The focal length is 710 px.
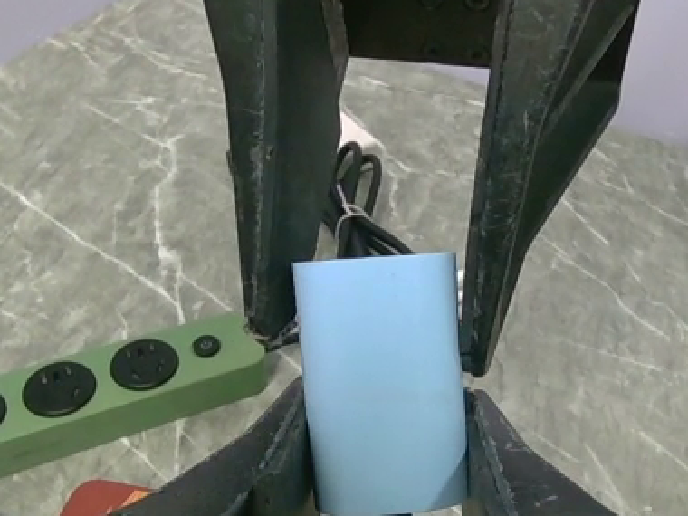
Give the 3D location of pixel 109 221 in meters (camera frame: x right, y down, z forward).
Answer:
(-0.169, -0.025, 0.544)

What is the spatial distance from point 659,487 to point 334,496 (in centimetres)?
38.2

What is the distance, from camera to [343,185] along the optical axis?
545mm

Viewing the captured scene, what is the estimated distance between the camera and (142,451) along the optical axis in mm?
403

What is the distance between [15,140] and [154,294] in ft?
0.706

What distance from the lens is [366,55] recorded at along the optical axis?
17.2 cm

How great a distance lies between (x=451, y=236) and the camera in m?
0.557

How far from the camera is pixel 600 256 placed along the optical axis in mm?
551

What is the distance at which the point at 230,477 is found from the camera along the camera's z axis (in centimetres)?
9.0

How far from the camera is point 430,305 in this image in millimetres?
113

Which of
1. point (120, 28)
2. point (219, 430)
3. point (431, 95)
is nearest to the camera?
point (219, 430)

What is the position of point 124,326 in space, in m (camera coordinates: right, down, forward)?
(-0.139, 0.045, 0.470)

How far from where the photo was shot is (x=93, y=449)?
1.321ft

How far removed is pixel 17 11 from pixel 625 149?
580 mm

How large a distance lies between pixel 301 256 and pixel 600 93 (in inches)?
2.95

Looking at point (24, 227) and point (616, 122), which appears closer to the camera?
point (24, 227)

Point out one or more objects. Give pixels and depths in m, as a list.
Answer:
- green power strip (33, 404): 0.388 m
- plug (377, 368): 0.112 m

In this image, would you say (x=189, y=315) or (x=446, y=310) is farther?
(x=189, y=315)
